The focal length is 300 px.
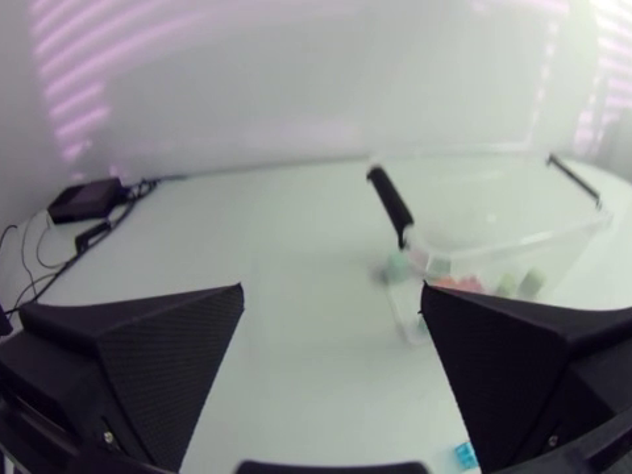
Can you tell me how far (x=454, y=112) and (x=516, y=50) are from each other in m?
0.259

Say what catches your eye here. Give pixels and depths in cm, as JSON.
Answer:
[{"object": "container", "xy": [502, 229], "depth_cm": 47.2}, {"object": "blue brick", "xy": [462, 456], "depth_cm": 22.2}]

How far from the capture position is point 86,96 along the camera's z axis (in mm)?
559

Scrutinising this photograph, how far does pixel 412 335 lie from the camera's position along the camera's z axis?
0.352 metres

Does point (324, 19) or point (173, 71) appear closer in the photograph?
point (324, 19)

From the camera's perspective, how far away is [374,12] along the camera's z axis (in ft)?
1.628

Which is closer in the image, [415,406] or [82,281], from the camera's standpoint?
[415,406]

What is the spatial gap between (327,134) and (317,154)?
0.058m

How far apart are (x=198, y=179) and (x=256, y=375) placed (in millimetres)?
548

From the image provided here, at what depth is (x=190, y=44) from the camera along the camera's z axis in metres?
0.521

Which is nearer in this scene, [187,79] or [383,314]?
[383,314]

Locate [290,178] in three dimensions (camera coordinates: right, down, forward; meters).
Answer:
(-0.060, -0.134, 0.675)

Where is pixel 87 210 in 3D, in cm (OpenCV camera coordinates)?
(-58.9, -5.6, 60.2)

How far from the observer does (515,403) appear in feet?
0.163

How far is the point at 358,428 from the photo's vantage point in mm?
271

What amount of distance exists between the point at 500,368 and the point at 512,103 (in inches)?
33.14

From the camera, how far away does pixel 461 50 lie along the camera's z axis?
543mm

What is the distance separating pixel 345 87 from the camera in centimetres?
61.4
